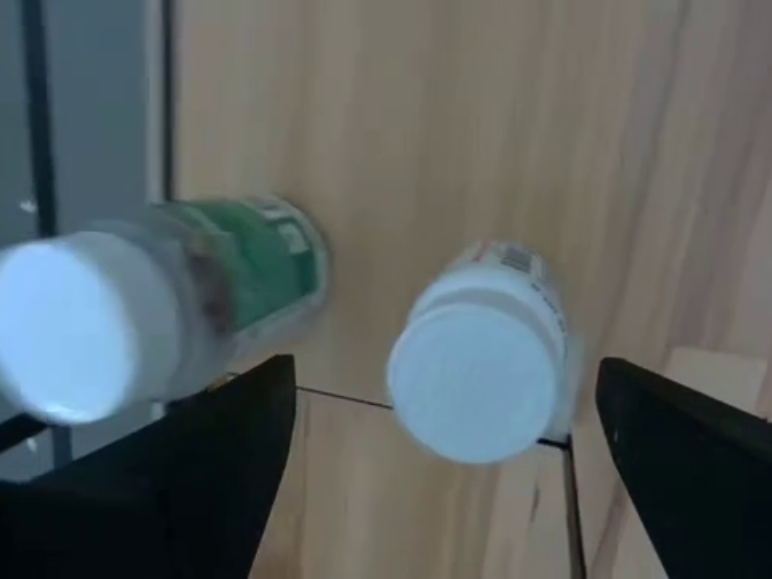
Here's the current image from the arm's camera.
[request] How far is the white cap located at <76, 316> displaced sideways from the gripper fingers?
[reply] 95 mm left
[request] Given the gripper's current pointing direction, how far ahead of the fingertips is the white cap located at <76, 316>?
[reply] 25 mm
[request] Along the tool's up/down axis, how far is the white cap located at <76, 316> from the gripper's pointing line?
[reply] 5 mm up
